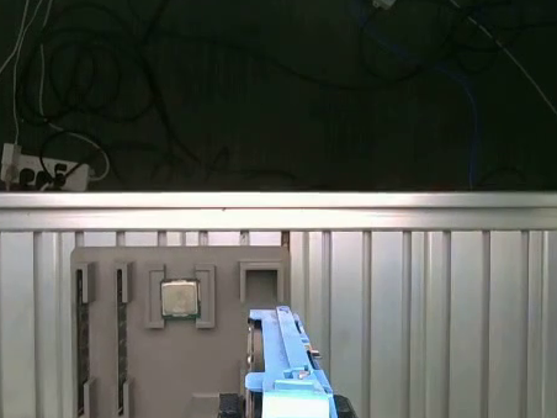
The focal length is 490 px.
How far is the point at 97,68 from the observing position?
129.0cm

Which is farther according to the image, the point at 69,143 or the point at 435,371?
the point at 69,143

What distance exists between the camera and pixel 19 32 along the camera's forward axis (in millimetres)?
1282

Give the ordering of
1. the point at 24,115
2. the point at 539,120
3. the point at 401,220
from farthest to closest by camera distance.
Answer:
the point at 539,120, the point at 24,115, the point at 401,220

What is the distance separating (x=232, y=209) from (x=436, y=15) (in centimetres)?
112.9

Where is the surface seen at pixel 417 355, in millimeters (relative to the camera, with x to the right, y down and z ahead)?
(137, 146, 483)

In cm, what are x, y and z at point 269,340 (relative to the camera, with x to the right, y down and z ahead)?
(-0.4, 4.9, 18.0)

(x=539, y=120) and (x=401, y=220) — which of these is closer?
(x=401, y=220)

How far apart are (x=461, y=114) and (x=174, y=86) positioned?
30.87 inches

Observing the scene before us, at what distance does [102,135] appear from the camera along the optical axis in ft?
4.22

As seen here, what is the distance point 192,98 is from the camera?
130.4 cm

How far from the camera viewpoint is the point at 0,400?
1.490ft

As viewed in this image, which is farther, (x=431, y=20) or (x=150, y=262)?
(x=431, y=20)

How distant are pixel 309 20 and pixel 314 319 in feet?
3.45

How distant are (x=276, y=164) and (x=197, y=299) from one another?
89.6 cm

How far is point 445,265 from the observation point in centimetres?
48.7

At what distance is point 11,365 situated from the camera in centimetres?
45.5

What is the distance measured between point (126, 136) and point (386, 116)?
70.2cm

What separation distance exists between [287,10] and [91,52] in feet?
1.75

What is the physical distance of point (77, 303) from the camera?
431mm

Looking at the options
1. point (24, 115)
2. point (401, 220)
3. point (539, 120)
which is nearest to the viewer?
point (401, 220)

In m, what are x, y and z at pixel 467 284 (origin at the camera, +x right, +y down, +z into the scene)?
(0.188, 0.075, 0.488)

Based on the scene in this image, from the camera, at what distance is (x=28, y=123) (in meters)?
1.27
